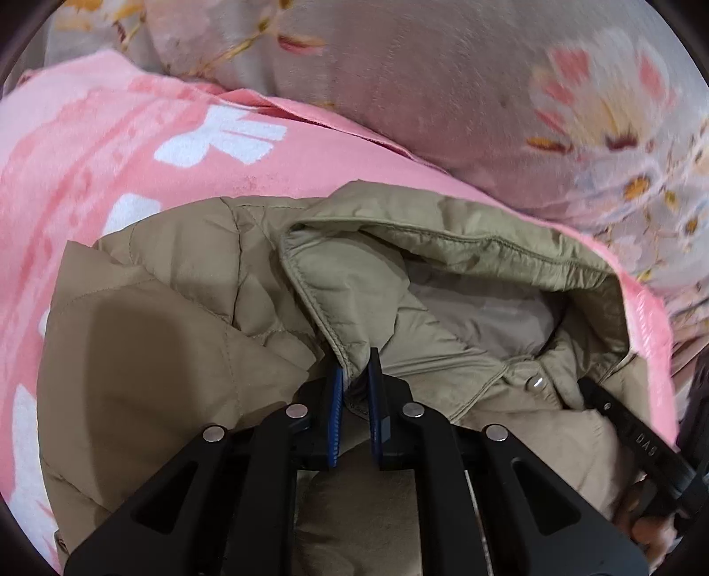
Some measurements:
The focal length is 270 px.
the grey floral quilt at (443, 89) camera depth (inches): 7
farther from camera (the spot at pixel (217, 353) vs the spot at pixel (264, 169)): spot at pixel (264, 169)
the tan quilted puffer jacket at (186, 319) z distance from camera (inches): 4
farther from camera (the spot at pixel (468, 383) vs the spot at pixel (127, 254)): spot at pixel (468, 383)
